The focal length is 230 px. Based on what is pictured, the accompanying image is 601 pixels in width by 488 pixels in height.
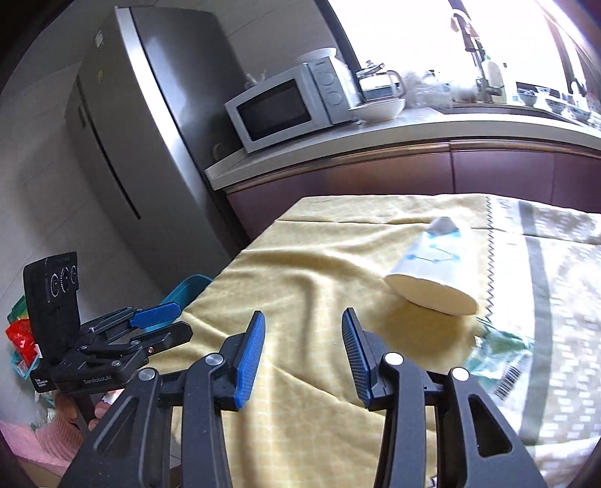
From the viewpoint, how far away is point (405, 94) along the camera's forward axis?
703 mm

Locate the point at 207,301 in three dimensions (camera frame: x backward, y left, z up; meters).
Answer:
(-0.316, 0.139, -0.060)

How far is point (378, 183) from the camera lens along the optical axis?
0.557 metres

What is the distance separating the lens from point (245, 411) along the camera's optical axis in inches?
6.43

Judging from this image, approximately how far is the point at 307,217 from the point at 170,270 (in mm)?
1072

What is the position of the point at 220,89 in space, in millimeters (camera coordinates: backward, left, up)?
(-771, 366, 763)

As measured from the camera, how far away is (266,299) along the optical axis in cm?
27.6

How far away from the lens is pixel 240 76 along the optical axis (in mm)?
881

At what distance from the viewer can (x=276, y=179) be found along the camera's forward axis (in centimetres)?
66.2

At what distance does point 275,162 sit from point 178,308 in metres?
0.527

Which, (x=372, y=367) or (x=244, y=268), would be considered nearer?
(x=372, y=367)

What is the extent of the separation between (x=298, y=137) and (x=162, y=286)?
1.298m

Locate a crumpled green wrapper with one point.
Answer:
(496, 356)

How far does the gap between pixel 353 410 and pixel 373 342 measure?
0.093 meters

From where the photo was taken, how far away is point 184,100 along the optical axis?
618mm

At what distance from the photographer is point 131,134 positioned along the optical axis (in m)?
0.591

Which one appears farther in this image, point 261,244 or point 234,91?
point 234,91

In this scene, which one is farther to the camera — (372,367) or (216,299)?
(216,299)
